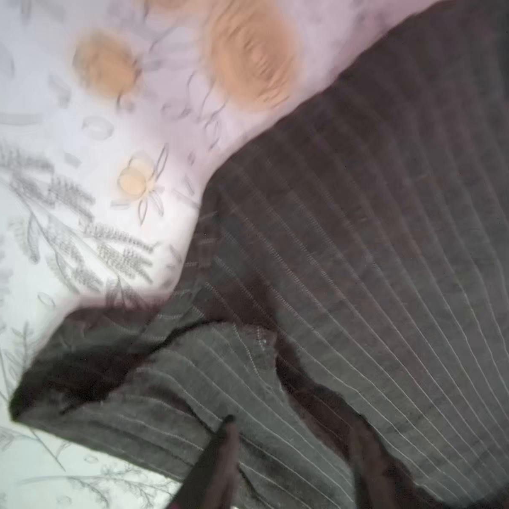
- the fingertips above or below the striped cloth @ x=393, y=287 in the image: Below.
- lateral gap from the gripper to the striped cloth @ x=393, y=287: 6 cm to the right.
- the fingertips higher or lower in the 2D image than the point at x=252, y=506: Higher.
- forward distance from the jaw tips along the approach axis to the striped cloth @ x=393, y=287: 8 cm.
